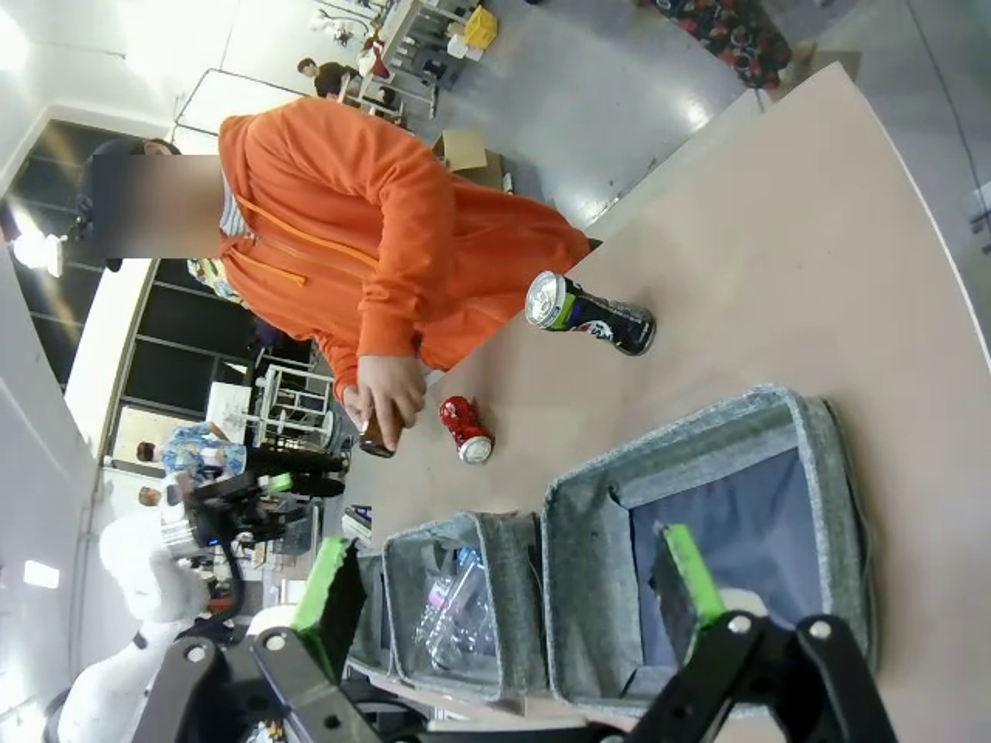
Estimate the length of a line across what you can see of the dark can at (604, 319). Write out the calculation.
Actual size ≈ 14.3 cm
Edge pixels: (526, 294), (654, 336)
Apparent size = √((654 - 526)² + (336 - 294)²) = 135 px
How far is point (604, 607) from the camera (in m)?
0.517
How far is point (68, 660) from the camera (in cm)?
400.5
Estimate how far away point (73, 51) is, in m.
3.636
